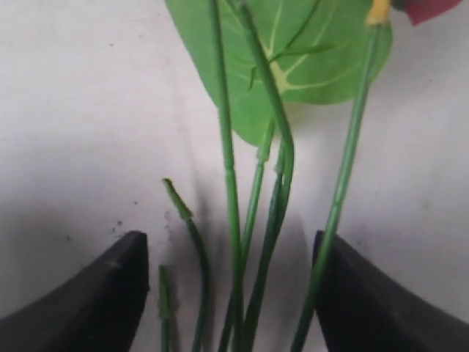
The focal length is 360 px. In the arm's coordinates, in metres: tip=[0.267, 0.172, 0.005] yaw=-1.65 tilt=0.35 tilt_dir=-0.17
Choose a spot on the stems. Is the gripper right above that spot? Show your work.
Stems: at (233, 220)
Where the gripper would land: (229, 243)
Gap right in the picture ≈ 0.001 m
Gap up in the picture ≈ 0.009 m
Picture right, in the arm's axes = (cos(yaw), sin(yaw)) = (cos(-1.65), sin(-1.65)) = (-0.079, -0.997)
Picture up, in the arm's axes = (-sin(yaw), cos(yaw)) = (0.997, -0.079)
Move = gap right × picture right + gap up × picture up = 0.001 × (-0.079, -0.997) + 0.009 × (0.997, -0.079) = (0.009, -0.002) m
New position = tip + move = (0.267, 0.172) + (0.009, -0.002) = (0.276, 0.170) m
Distance to move = √(0.009² + (-0.002)²) = 0.009 m
Lined up (within 0.02 m)? 0.009 < 0.02, so yes
